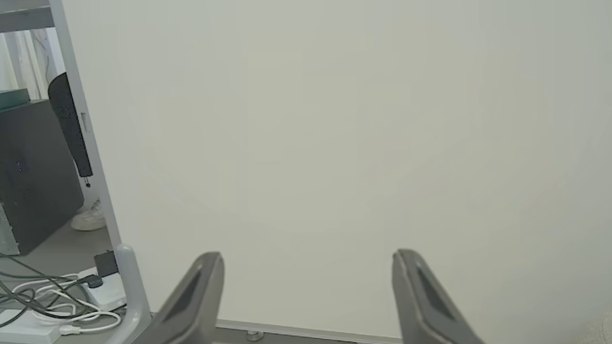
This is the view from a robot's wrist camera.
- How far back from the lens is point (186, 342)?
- 7.6 cm
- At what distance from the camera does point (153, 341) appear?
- 7.5 cm
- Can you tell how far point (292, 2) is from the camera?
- 57.9 cm
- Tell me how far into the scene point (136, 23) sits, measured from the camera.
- 63.7 cm
